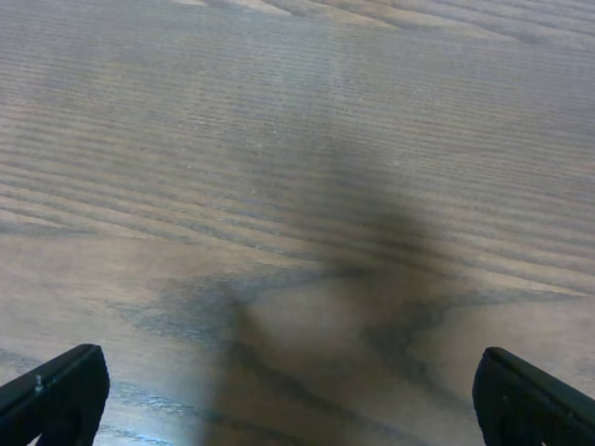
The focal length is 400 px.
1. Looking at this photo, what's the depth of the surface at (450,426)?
The surface at (450,426) sits about 17.5 cm away.
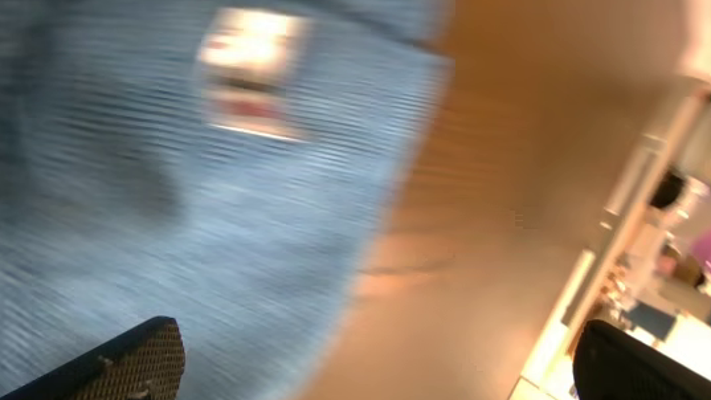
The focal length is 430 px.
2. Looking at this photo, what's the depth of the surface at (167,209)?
The surface at (167,209) sits about 13.7 cm away.
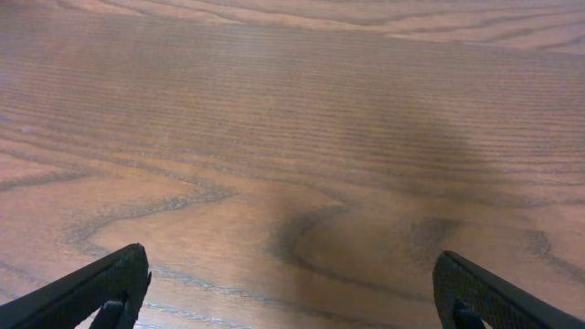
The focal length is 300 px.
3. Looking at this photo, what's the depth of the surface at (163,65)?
The surface at (163,65) sits about 27.4 cm away.
